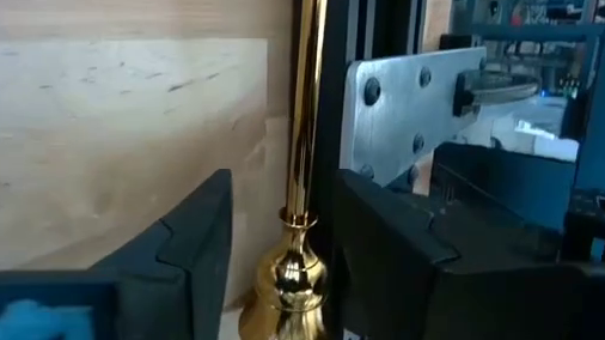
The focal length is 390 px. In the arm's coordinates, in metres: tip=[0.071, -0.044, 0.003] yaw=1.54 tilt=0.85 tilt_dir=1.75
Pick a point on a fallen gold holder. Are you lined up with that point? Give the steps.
Fallen gold holder: pixel (306, 90)
Where the gripper would land if it went straight down: (284, 186)
Error right in the picture ≈ 0.009 m
Error up in the picture ≈ 0.027 m
Picture right, in the arm's axes = (cos(yaw), sin(yaw)) = (cos(1.54), sin(1.54)) = (0.031, 1.000)
Picture up, in the arm's axes = (-sin(yaw), cos(yaw)) = (-1.000, 0.031)
Move = error right * picture right + error up * picture up = 0.009 * (0.031, 1.000) + 0.027 * (-1.000, 0.031) = (-0.027, 0.010) m
Goal = tip + move = (0.071, -0.044) + (-0.027, 0.010) = (0.044, -0.034) m
Distance to move = sqrt((-0.027)^2 + 0.010^2) = 0.029 m
Lined up (within 0.02 m)? 0.029 >= 0.02, so no
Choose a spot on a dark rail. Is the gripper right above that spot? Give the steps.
Dark rail: pixel (365, 7)
Where the gripper would land if it went straight down: (284, 186)
Error right in the picture ≈ 0.041 m
Error up in the picture ≈ 0.052 m
Picture right, in the arm's axes = (cos(yaw), sin(yaw)) = (cos(1.54), sin(1.54)) = (0.031, 1.000)
Picture up, in the arm's axes = (-sin(yaw), cos(yaw)) = (-1.000, 0.031)
Move = error right * picture right + error up * picture up = 0.041 * (0.031, 1.000) + 0.052 * (-1.000, 0.031) = (-0.051, 0.043) m
Goal = tip + move = (0.071, -0.044) + (-0.051, 0.043) = (0.020, -0.001) m
Distance to move = sqrt((-0.051)^2 + 0.043^2) = 0.067 m
Lined up (within 0.02 m)? 0.067 >= 0.02, so no
